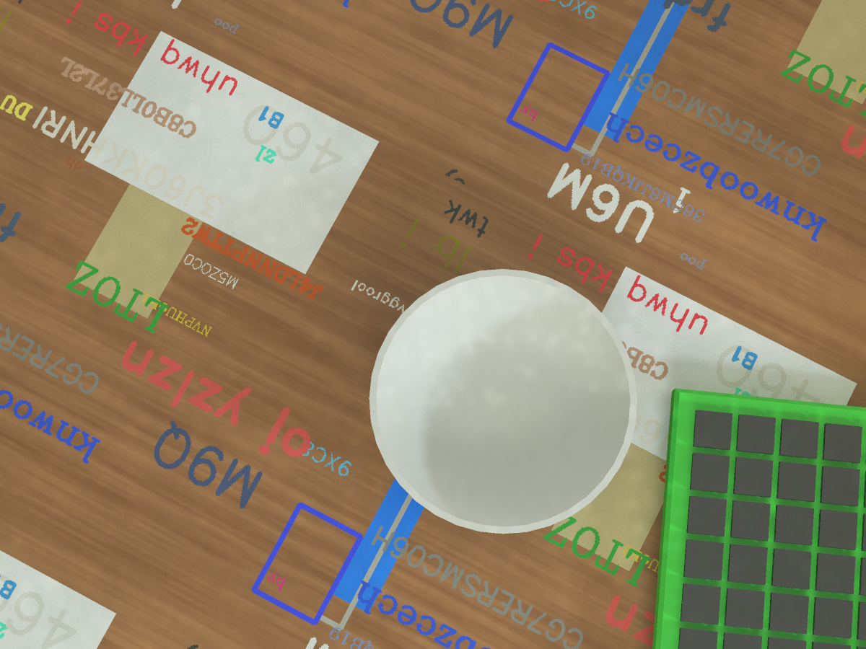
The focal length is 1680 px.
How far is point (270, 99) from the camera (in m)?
0.79
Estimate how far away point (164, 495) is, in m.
0.75
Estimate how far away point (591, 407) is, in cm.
74.7
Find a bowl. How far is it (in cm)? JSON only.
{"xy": [503, 401], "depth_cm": 75.4}
